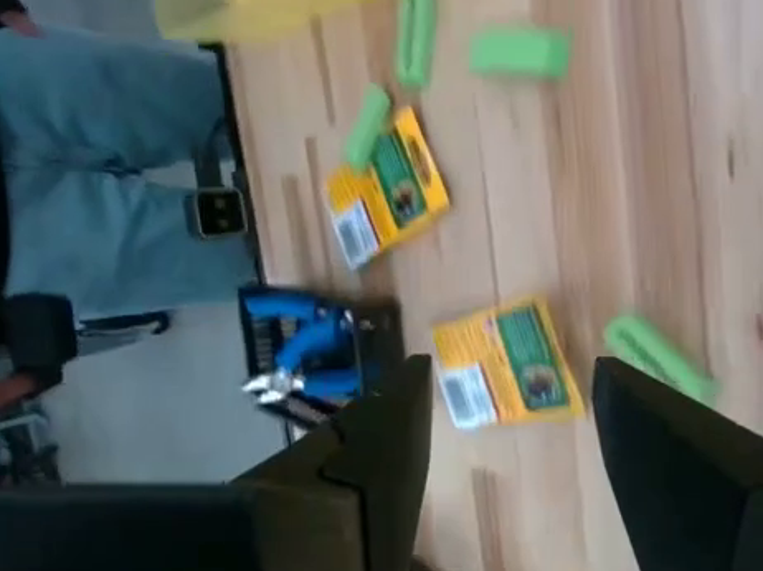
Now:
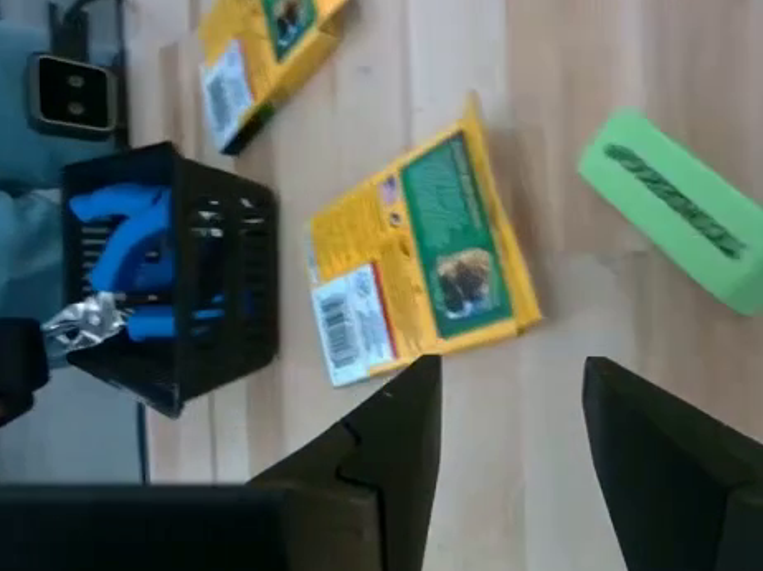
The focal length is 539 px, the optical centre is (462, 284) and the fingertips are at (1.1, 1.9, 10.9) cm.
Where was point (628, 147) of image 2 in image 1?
[628, 331]
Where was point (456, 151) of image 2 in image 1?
[531, 313]
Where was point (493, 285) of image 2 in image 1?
[557, 388]
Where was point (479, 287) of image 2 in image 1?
[549, 388]
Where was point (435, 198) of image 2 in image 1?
[519, 336]
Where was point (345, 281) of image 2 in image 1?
[461, 371]
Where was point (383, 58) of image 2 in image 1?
[471, 232]
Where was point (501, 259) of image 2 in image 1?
[560, 374]
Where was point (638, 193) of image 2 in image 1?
[633, 356]
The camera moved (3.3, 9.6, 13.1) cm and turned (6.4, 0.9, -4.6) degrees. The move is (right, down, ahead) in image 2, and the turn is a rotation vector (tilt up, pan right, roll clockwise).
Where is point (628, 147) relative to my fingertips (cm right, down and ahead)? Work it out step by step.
In image 1: (628, 331)
Lens distortion: small
With the camera's turn undone = (628, 331) rotated by (-6.4, -0.9, 4.6) degrees = (615, 405)
Shift in y = 405 - 147 = 258 px
Pixels from centre = 405 - 284 = 121 px
Depth = (focal length × move down - pixels from centre × move ahead) / shift = (539 × 9.6 - 121 × 13.1) / 258 = (5174.4 - 1585.1) / 258 = 3589.3 / 258 = 13.9 cm
Right of the camera = (x - centre x) × depth / focal length = (628 - 462) × 13.9 / 539 = 4.3 cm
Down from the camera = (y - centre y) × depth / focal length = (147 - 284) × 13.9 / 539 = -3.5 cm
Offset = (right, down, depth) - fingertips = (4.3, -3.5, 13.9) - (1.1, 1.9, 10.9) = (3.2, -5.4, 3.0) cm
If I closed now, would that point be between the fingertips? no
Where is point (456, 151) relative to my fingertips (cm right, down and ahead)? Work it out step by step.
In image 1: (531, 313)
Lens distortion: small
With the camera's turn undone = (531, 313) rotated by (-6.4, -0.9, 4.6) degrees = (518, 379)
Shift in y = 379 - 151 = 228 px
Pixels from centre = 379 - 284 = 95 px
Depth = (focal length × move down - pixels from centre × move ahead) / shift = (539 × 9.6 - 95 × 13.1) / 228 = (5174.4 - 1244.5) / 228 = 3929.9 / 228 = 17.2 cm
Right of the camera = (x - centre x) × depth / focal length = (456 - 462) × 17.2 / 539 = -0.2 cm
Down from the camera = (y - centre y) × depth / focal length = (151 - 284) × 17.2 / 539 = -4.2 cm
Offset = (right, down, depth) - fingertips = (-0.2, -4.2, 17.2) - (1.1, 1.9, 10.9) = (-1.3, -6.1, 6.3) cm
If I closed now, would that point be between the fingertips? no
